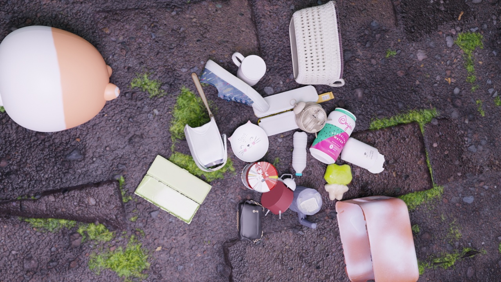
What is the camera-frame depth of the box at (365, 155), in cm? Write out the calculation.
Edge pixels: (342, 150), (384, 168)
True span across the line of sight ≈ 14.7 cm
Span in pixels = √((384 − 342)² + (168 − 150)²) = 46 px
Focal length ≈ 360 px
Distance = focal length × true span ÷ span in pixels = 360 × 14.7 ÷ 46 = 115.0 cm
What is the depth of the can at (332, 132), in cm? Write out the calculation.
Edge pixels: (347, 110), (319, 161)
True span across the line of sight ≈ 18.2 cm
Span in pixels = √((347 − 319)² + (161 − 110)²) = 58 px
Distance = focal length × true span ÷ span in pixels = 360 × 18.2 ÷ 58 = 113.0 cm
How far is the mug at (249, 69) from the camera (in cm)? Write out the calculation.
Edge pixels: (233, 62), (265, 63)
True span across the line of sight ≈ 9.6 cm
Span in pixels = √((265 − 233)² + (63 − 62)²) = 32 px
Distance = focal length × true span ÷ span in pixels = 360 × 9.6 ÷ 32 = 108.0 cm
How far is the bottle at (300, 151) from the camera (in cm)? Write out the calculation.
Edge pixels: (300, 131), (298, 176)
True span across the line of sight ≈ 13.9 cm
Span in pixels = √((300 − 298)² + (176 − 131)²) = 45 px
Distance = focal length × true span ÷ span in pixels = 360 × 13.9 ÷ 45 = 111.2 cm
